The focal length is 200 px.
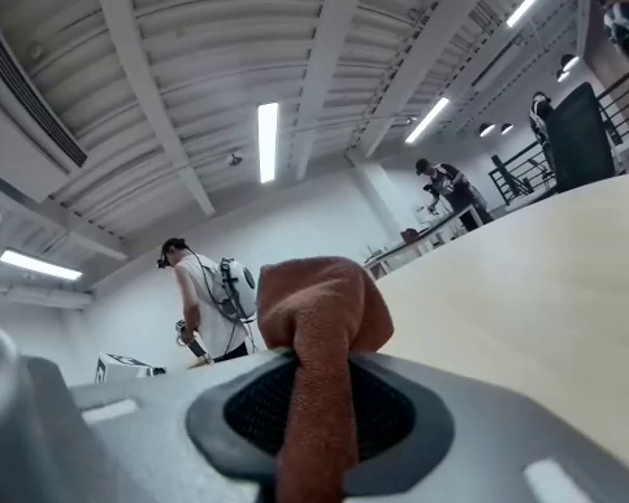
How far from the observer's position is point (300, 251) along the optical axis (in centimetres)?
341.4

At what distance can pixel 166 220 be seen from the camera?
3036 millimetres

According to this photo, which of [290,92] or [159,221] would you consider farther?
[159,221]

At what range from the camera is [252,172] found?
127.51 inches

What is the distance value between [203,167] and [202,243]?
1285mm

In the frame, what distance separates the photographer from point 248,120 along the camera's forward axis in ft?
7.18

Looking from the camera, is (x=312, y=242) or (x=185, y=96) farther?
(x=312, y=242)

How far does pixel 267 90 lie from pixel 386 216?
10.100 ft

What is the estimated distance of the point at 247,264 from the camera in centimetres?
319.0

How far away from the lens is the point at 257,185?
11.536 ft

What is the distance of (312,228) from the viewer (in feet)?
11.70

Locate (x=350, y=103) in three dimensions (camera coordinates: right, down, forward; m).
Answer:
(0.557, -2.401, 2.698)

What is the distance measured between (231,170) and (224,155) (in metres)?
0.40

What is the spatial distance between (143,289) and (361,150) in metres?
5.05

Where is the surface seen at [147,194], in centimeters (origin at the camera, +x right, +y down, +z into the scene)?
(-242.5, -82.7, 231.1)

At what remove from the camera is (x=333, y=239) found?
358.5 centimetres

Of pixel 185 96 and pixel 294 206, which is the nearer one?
pixel 185 96
